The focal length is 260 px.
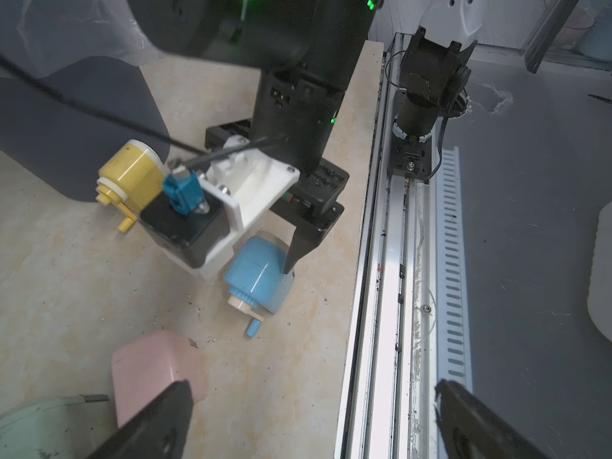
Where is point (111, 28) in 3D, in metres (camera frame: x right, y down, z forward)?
(-0.186, -0.179, 0.257)

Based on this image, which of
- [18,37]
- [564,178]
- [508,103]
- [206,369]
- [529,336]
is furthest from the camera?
[508,103]

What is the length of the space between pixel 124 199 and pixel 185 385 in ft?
1.030

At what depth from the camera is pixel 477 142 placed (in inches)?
18.24

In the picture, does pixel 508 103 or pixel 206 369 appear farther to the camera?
pixel 508 103

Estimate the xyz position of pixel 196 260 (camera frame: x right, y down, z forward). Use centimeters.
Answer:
(-5.6, 1.6, 13.2)

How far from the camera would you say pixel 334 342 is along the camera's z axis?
30.1 cm

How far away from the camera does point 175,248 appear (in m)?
0.126

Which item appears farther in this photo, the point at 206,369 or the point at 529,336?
the point at 529,336

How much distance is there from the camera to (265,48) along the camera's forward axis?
0.117m

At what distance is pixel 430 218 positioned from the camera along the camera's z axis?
0.386 m

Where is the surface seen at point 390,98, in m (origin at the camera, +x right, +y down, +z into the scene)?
(0.163, -0.233, 0.505)

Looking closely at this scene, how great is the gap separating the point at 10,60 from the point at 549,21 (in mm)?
829

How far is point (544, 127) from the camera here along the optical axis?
0.487 m

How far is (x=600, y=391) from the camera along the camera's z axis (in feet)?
0.913

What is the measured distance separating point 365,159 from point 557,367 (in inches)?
14.00

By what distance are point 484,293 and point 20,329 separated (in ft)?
1.882

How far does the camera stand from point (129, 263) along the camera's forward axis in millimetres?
342

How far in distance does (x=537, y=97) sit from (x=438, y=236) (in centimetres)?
40.5

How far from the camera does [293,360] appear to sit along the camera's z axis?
0.290 m

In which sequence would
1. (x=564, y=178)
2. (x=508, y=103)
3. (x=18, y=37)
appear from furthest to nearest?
(x=508, y=103)
(x=564, y=178)
(x=18, y=37)

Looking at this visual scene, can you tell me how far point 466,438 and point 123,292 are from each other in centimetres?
37.6

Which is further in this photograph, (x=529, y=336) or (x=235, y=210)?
(x=529, y=336)
